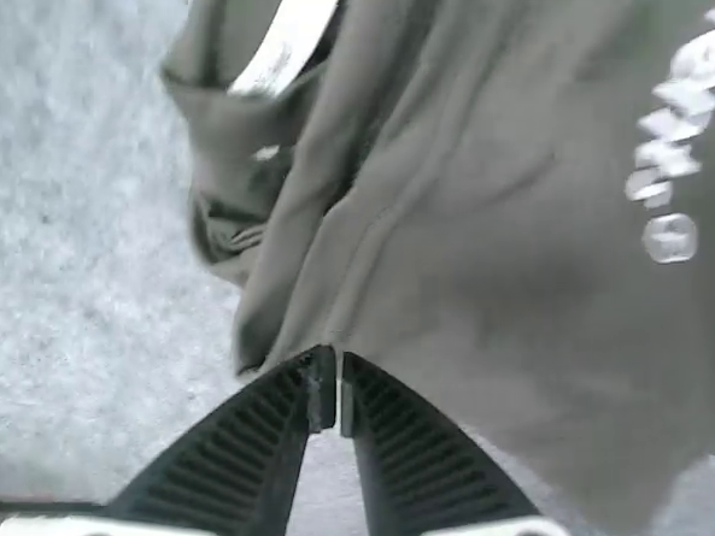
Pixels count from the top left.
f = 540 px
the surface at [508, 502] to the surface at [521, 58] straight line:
107mm
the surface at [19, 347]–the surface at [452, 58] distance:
183mm
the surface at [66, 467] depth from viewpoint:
239mm
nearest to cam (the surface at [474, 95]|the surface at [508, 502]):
the surface at [508, 502]
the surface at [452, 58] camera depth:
136mm
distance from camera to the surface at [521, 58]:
139mm
